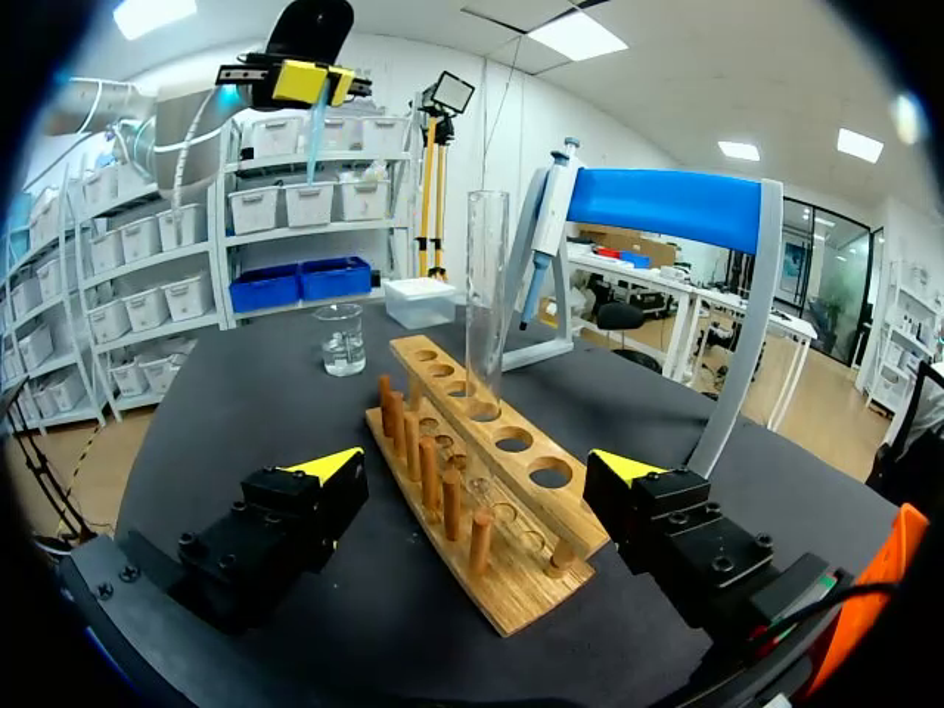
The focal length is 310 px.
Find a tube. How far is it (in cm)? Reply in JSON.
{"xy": [487, 205], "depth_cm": 13.2}
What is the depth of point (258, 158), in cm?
113.2
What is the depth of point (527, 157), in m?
2.606
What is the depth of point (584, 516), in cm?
11.2
